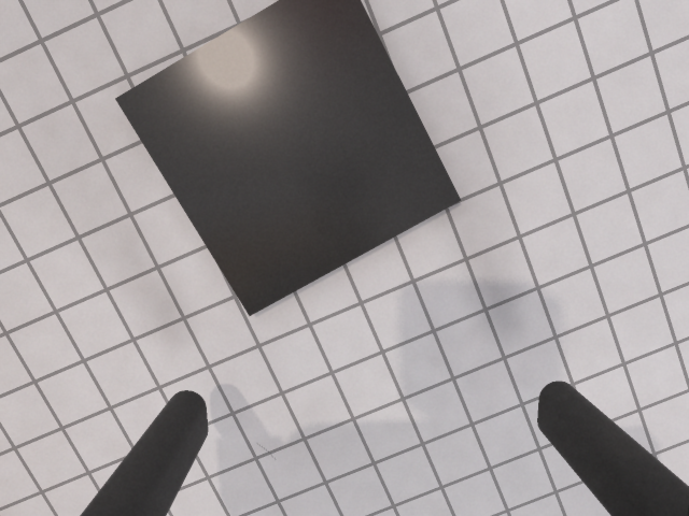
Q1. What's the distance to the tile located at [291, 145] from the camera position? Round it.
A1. about 13 centimeters

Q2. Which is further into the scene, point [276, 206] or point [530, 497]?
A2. point [530, 497]

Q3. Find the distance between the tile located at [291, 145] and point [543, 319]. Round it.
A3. about 11 centimeters

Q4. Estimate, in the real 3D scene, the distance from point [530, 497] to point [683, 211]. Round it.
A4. about 12 centimeters

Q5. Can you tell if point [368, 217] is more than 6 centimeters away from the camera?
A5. yes

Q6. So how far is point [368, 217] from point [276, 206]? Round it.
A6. about 3 centimeters

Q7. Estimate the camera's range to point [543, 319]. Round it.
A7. about 15 centimeters

